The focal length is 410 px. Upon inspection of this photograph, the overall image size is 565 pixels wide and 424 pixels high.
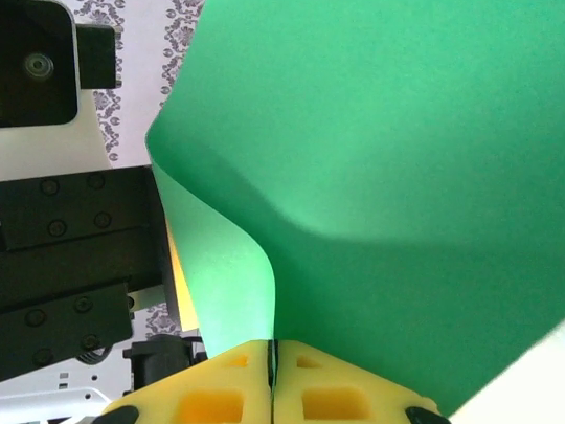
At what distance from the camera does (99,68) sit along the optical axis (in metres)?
0.146

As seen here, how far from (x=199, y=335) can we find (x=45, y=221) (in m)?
0.425

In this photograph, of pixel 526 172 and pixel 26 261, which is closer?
pixel 526 172

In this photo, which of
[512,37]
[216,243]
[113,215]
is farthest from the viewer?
[113,215]

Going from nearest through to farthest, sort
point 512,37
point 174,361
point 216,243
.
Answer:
point 512,37 → point 216,243 → point 174,361

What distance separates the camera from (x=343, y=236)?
0.127m

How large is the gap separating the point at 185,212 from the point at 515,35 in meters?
0.109

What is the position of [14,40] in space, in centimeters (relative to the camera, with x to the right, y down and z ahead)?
(-8.6, -5.5, 12.7)

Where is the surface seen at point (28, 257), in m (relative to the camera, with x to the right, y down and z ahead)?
(-0.090, 0.016, 0.142)

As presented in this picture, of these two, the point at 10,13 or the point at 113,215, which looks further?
the point at 113,215

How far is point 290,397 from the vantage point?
6.7 centimetres

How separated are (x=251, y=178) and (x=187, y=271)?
3.9 cm

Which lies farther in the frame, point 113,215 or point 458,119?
point 113,215

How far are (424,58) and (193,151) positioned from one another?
0.275 feet

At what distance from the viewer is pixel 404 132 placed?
0.394 feet

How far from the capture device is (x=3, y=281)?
0.454 feet

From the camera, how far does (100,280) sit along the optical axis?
158 millimetres

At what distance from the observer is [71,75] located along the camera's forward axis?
0.141m

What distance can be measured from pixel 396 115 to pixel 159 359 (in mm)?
429

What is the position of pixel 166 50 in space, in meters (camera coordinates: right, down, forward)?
(-0.188, -0.261, 0.657)

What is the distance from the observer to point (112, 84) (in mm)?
151

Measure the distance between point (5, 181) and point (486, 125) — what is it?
0.150m

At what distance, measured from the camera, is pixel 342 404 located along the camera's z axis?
0.236ft
